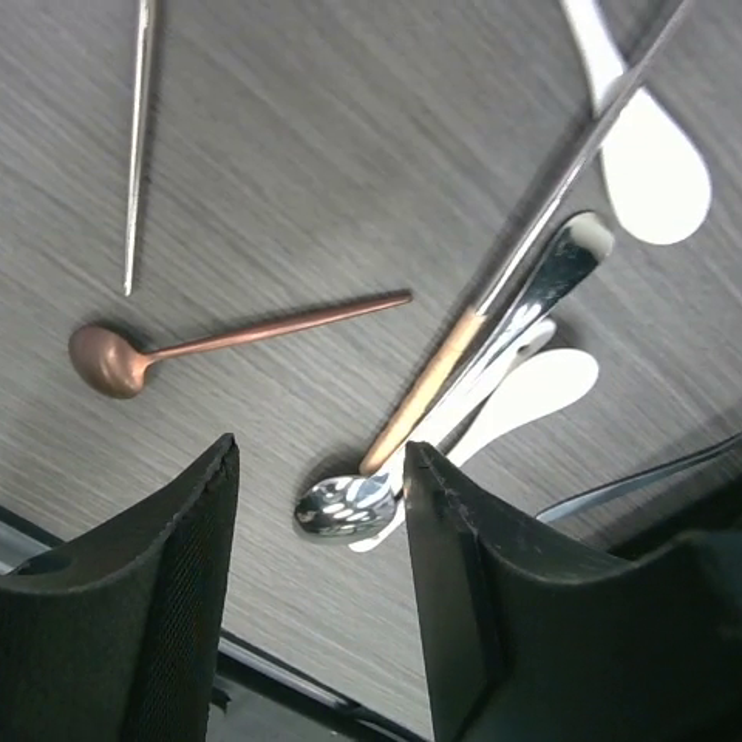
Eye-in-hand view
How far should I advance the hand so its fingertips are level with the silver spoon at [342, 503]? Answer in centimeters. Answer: 3 cm.
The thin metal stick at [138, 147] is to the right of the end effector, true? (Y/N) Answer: N.
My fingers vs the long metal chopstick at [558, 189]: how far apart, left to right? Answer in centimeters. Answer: Right: 7 cm.
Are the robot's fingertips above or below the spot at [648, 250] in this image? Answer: Below.
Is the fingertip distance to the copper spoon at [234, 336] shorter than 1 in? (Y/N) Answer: N.
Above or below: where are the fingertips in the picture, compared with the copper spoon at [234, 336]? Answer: Below.
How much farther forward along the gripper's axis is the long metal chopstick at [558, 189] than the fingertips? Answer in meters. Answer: 0.08 m.
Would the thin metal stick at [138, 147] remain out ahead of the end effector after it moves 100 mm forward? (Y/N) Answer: N.
